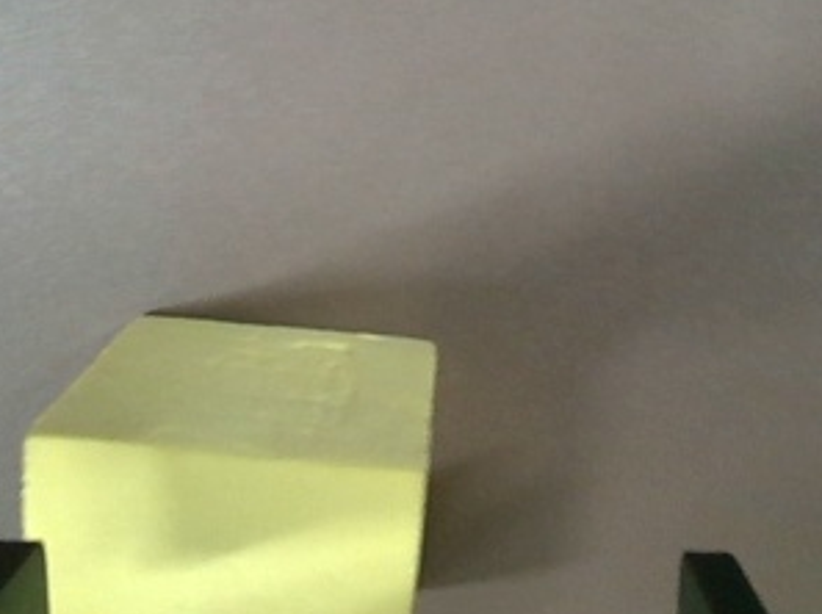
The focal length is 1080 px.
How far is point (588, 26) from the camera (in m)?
0.207
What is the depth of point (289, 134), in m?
0.214
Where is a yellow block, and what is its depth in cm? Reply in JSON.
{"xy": [222, 482], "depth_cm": 16.9}
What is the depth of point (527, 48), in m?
0.209
